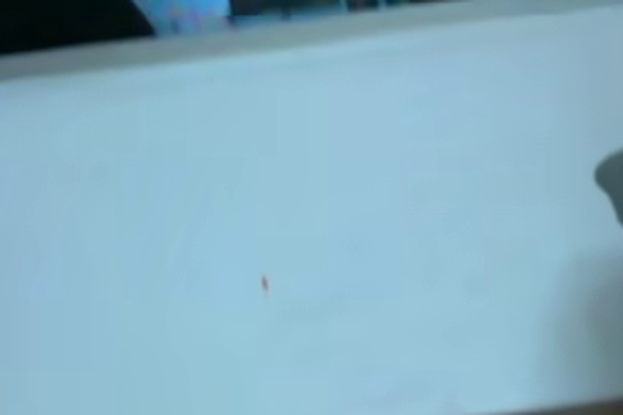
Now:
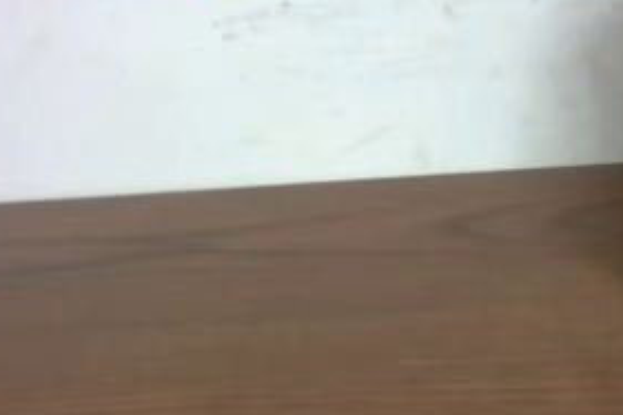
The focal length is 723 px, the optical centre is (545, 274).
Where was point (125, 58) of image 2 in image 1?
[195, 347]
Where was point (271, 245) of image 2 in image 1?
out of view
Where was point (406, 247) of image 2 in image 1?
out of view
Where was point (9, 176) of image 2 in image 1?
out of view
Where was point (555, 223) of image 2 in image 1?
out of view
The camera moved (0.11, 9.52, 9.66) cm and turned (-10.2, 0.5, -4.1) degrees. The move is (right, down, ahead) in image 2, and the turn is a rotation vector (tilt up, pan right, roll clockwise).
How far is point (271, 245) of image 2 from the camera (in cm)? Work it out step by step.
Same point in image 1: out of view, so can't triangulate
Depth ~ 52.2 cm
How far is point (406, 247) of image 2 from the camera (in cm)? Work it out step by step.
Same point in image 1: out of view, so can't triangulate
Depth ~ 51.0 cm
